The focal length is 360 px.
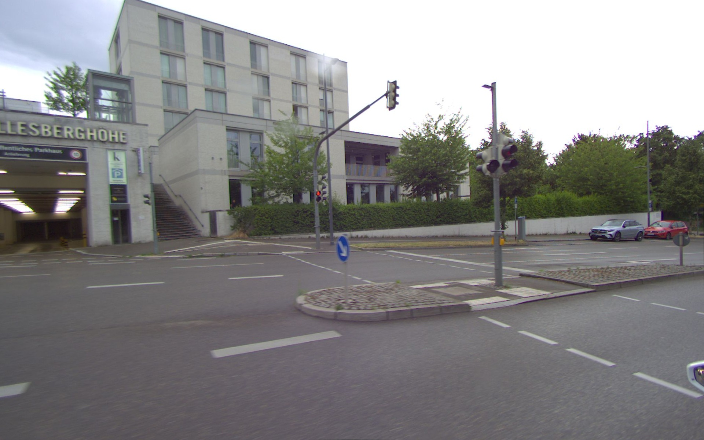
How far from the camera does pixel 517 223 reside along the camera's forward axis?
26.5 m

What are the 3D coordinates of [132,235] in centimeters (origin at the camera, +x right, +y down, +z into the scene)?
(-1369, 78, 2229)

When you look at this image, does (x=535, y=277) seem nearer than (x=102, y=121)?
Yes

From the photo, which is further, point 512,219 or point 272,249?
point 512,219

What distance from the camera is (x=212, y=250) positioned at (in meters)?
16.2

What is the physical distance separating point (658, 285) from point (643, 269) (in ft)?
5.30

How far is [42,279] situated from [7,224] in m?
57.1

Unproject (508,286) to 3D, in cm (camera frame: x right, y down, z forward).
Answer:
(313, 125, 734)

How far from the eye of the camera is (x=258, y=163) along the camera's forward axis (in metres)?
23.8

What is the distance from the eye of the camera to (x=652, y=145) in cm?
5153

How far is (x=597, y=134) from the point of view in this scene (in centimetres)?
3859

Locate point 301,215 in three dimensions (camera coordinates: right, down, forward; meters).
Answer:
(-3.55, -0.45, 24.16)

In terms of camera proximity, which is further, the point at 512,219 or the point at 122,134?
the point at 512,219

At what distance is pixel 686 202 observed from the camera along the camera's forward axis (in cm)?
3625

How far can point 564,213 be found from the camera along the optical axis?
3512cm

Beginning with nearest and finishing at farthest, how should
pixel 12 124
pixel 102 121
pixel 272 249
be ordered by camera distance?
1. pixel 272 249
2. pixel 12 124
3. pixel 102 121

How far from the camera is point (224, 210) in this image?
74.4 ft

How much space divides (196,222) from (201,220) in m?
1.26

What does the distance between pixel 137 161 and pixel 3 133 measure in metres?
5.99

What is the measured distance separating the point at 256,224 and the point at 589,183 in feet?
116

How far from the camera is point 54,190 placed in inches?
1124

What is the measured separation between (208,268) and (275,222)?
13.2 m

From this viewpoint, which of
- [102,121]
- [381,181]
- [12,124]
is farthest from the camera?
[381,181]
